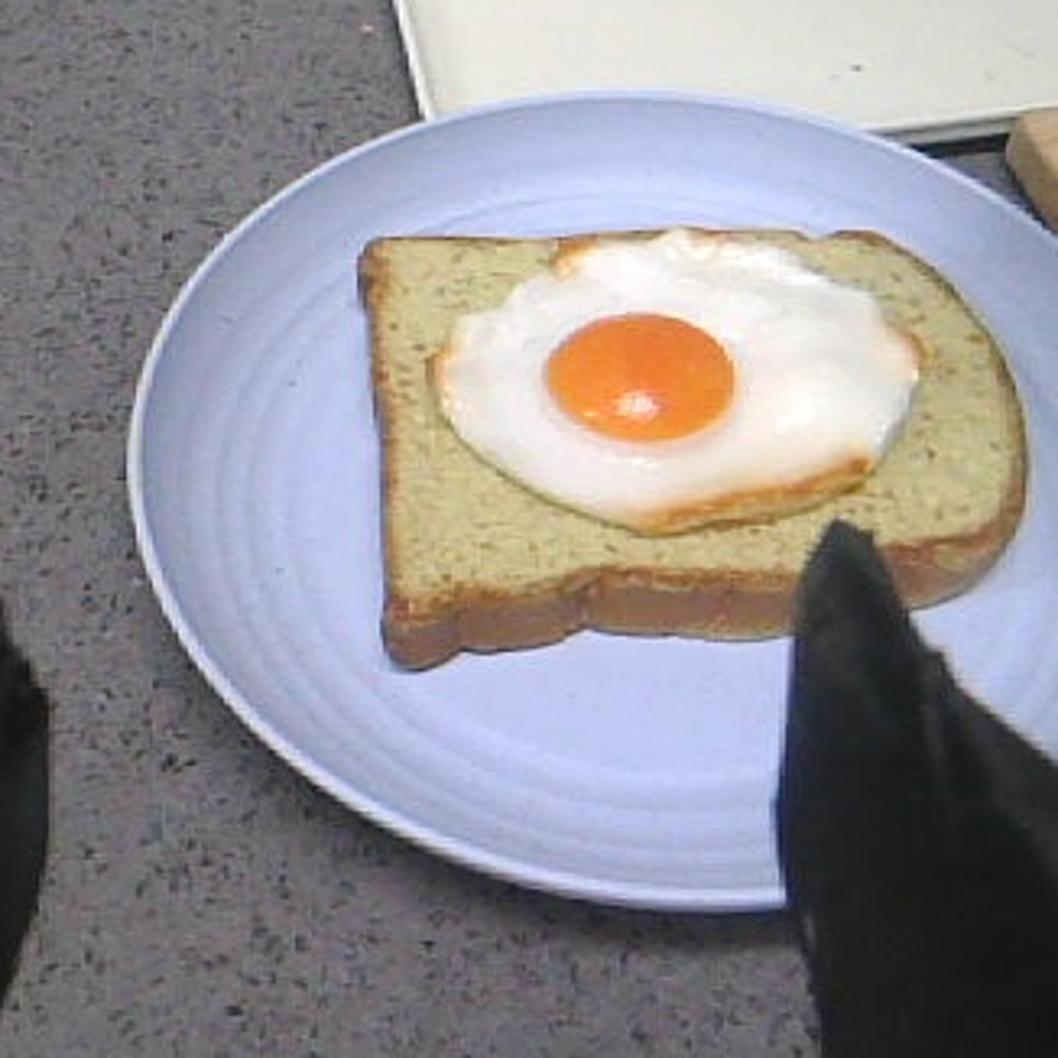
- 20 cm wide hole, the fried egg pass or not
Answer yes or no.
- yes
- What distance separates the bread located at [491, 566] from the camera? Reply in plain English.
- Estimated at 32.2 cm.
